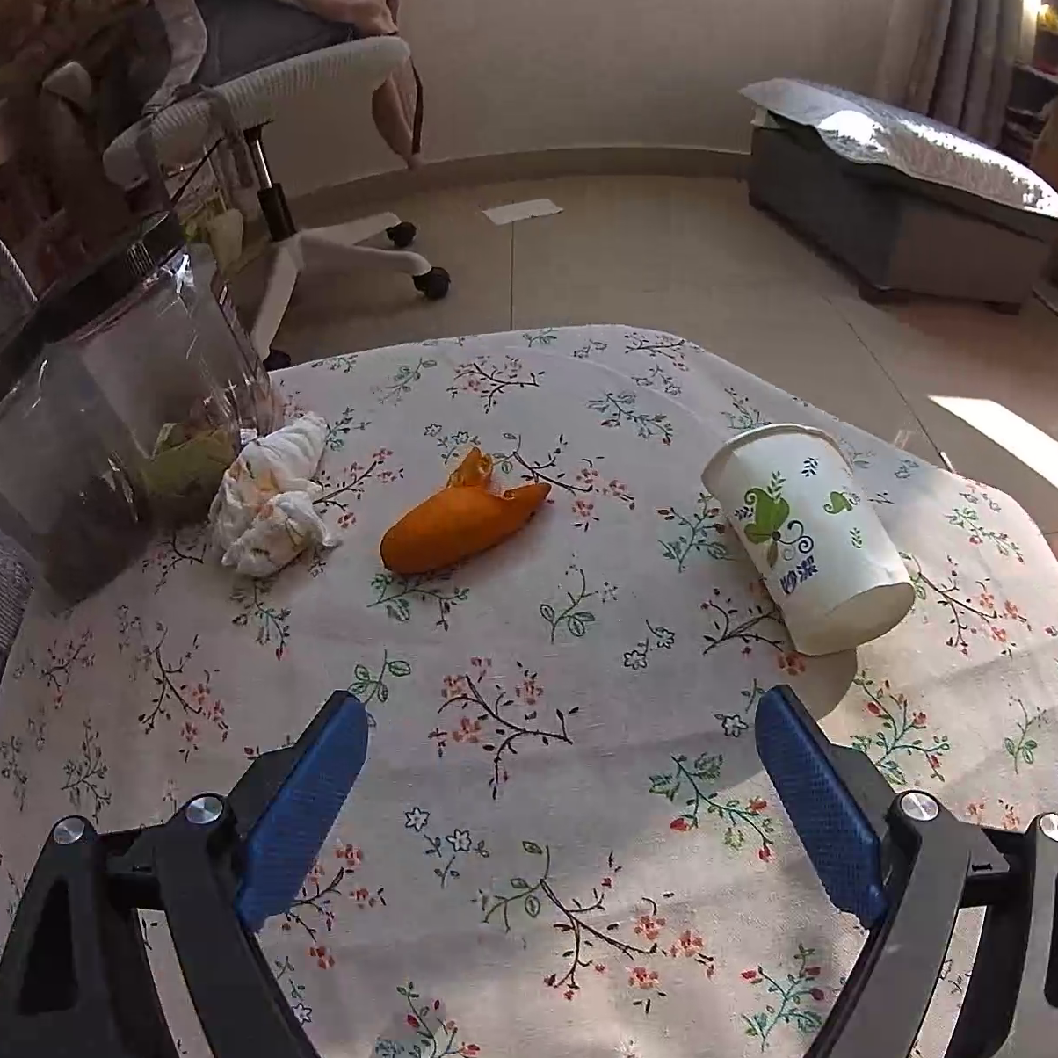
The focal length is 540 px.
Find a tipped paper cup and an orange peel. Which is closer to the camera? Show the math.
Tipped paper cup: pixel (815, 539), depth ≈ 17.6 cm
Orange peel: pixel (459, 531), depth ≈ 22.9 cm
Depths: 17.6 < 22.9
Closer: tipped paper cup
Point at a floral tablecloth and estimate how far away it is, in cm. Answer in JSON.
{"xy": [538, 816], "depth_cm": 17.6}
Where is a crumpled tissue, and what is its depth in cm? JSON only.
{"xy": [270, 500], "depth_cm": 24.7}
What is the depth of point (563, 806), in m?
0.178
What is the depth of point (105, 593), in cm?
24.0
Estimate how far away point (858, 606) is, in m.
0.168
